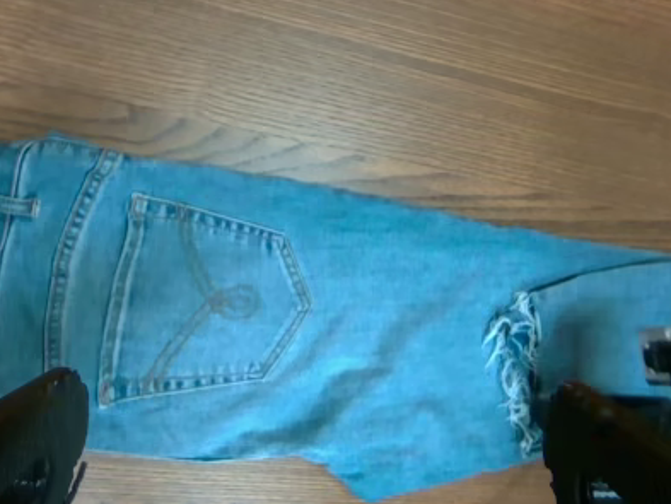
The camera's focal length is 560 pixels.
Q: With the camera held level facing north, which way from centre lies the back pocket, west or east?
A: west
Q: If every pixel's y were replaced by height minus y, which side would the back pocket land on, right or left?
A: left
